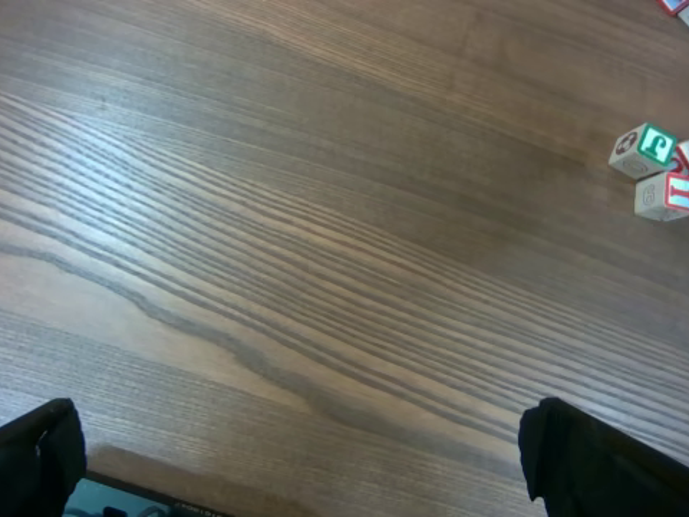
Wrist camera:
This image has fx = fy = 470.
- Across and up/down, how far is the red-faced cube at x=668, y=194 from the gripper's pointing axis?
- The in-plane displacement from the gripper axis to the red-faced cube at x=668, y=194 amounts to 27.9 centimeters right and 4.1 centimeters down.
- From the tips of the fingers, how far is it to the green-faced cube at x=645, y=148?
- Distance from the claw tips to the green-faced cube at x=645, y=148 is estimated at 39.9 centimeters.
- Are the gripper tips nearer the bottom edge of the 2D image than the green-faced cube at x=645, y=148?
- Yes.
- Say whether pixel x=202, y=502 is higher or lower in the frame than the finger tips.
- Pixel x=202, y=502 is lower in the frame.
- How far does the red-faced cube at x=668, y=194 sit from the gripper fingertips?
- Distance from the fingertips to the red-faced cube at x=668, y=194: 39.5 centimeters.
